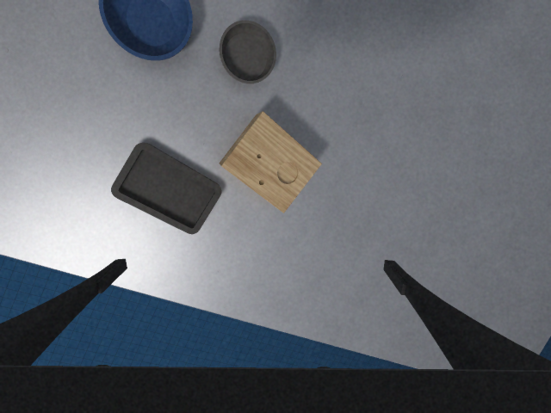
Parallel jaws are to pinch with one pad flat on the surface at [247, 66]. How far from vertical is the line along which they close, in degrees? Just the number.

0

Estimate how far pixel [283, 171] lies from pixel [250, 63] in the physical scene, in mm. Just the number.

132

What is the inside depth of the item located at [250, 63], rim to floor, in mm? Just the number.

16

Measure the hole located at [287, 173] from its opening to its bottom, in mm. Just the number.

4

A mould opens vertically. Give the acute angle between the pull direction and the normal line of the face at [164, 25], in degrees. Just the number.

0

